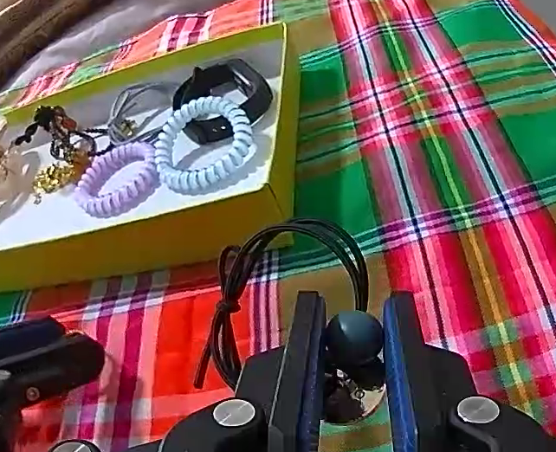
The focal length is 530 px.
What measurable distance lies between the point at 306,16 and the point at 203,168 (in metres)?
0.15

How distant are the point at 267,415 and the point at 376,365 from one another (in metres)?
0.04

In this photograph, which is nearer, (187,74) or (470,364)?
(470,364)

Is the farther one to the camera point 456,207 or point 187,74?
point 187,74

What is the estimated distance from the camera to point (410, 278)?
0.19 m

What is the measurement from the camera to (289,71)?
0.27 metres

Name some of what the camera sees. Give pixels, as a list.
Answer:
- black elastic hair tie [301,257]

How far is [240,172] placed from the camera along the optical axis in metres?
0.26

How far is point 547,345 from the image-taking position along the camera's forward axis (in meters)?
0.15

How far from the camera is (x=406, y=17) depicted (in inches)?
12.47

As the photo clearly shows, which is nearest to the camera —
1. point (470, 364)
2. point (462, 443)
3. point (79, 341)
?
point (462, 443)

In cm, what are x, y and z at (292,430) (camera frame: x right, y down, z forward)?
(0.2, 3.2, 7.8)

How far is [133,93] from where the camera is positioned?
332mm

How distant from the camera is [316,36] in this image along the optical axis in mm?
339

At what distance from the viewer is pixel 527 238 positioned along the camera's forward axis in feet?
0.60

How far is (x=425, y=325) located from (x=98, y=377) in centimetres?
12.5

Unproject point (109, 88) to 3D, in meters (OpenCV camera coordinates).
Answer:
(-0.116, -0.090, 0.341)

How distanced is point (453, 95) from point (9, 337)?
23.0cm
